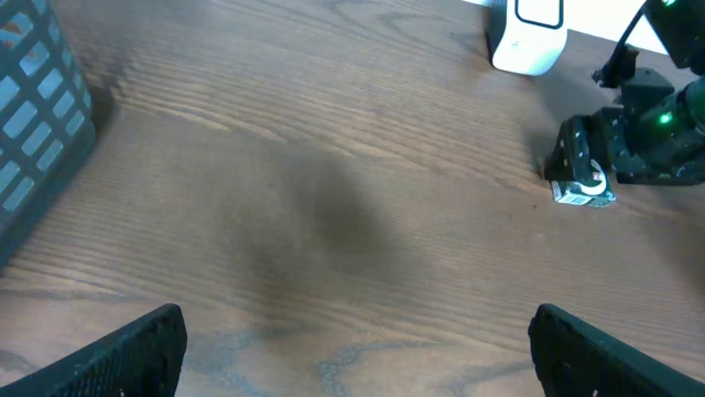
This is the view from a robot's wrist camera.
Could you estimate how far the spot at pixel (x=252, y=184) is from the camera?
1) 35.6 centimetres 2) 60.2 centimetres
1)
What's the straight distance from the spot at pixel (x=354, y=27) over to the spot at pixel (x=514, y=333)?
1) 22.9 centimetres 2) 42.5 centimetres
2)
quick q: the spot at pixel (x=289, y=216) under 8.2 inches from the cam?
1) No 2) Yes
1)
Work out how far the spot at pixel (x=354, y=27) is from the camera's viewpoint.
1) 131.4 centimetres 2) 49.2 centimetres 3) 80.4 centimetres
2)
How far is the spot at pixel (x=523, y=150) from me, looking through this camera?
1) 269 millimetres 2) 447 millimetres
2)
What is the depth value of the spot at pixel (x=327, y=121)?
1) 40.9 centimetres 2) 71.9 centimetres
1)
